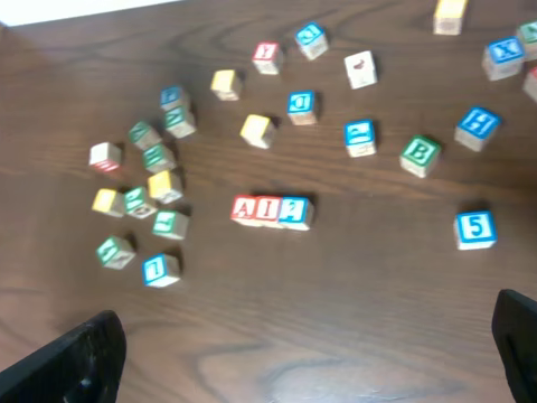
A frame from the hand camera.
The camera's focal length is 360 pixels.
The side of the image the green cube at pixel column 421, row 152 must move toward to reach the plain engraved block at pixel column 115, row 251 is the left.
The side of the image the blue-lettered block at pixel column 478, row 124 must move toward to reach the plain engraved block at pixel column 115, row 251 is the left.
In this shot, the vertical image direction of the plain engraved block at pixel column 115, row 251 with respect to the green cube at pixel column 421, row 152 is down.
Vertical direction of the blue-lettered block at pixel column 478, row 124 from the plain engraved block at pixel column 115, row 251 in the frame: up
